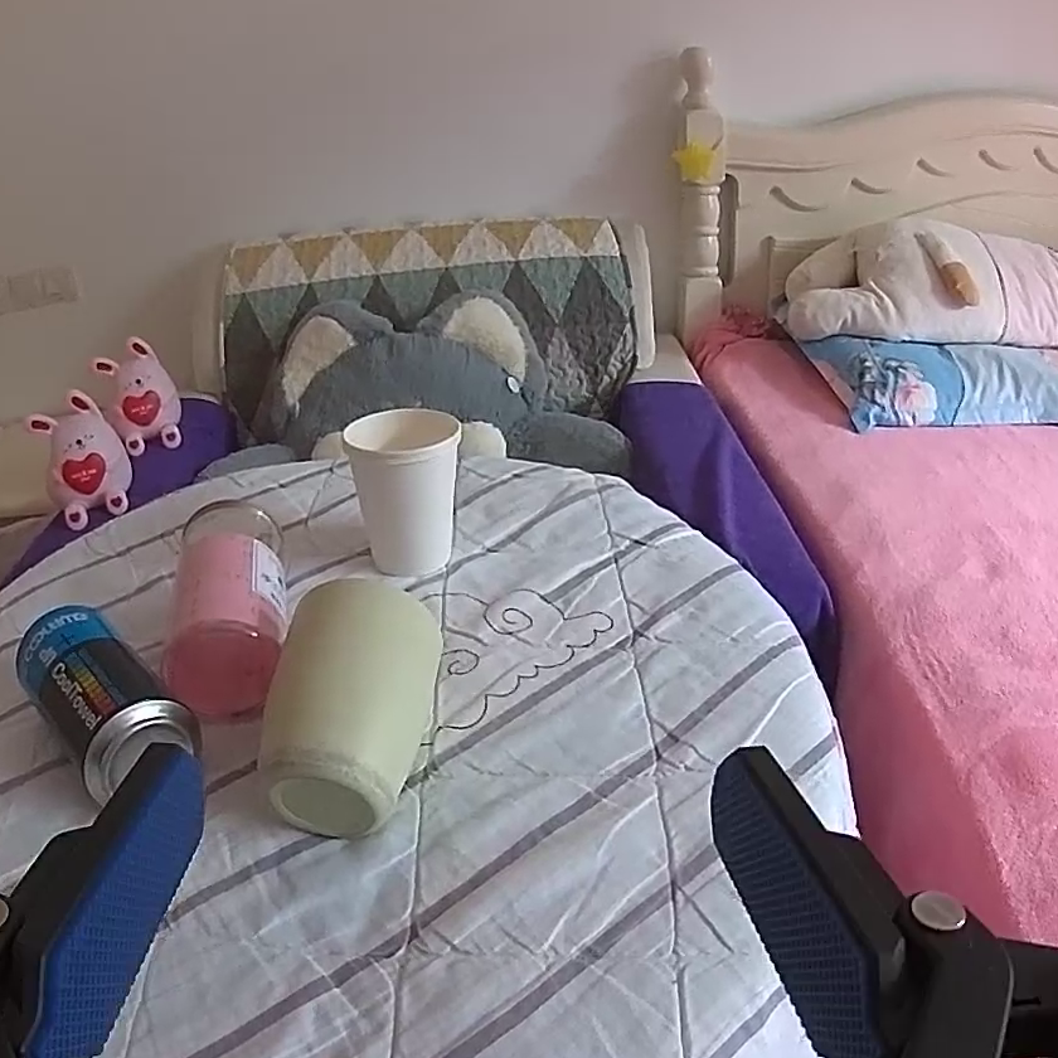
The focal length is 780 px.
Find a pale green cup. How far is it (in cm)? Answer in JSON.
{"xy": [350, 713], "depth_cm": 32.6}
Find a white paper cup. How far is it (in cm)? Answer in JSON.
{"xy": [407, 493], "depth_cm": 47.4}
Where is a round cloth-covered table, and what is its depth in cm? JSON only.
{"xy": [533, 952], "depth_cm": 27.6}
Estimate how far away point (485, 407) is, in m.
1.088
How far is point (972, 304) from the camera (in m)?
1.000
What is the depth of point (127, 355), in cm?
105.5
